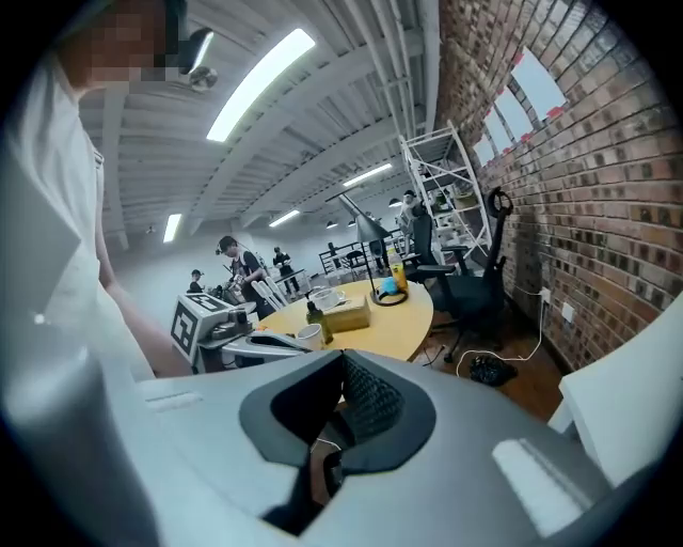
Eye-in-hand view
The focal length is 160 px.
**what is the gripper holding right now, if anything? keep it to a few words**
nothing, it's empty

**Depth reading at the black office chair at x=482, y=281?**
0.79 meters

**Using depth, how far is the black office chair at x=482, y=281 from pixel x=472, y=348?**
0.61 meters

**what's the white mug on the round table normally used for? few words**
drinking hot drinks

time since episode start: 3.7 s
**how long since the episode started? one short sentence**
It has been 3.7 s since the episode started.

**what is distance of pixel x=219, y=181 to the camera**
2.26 meters

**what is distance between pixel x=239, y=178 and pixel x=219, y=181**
0.61 meters

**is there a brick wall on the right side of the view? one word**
Yes

